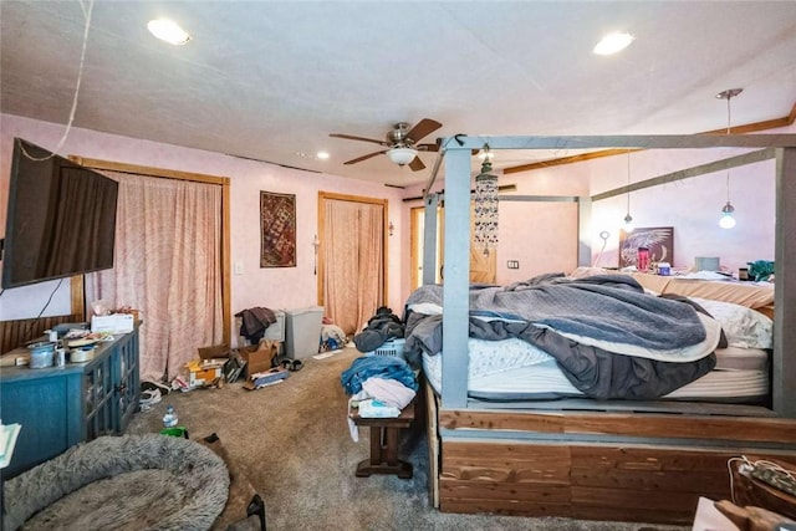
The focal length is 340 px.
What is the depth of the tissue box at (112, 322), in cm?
239.5
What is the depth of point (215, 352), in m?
3.445
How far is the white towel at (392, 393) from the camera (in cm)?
183.3
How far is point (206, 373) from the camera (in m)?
3.174
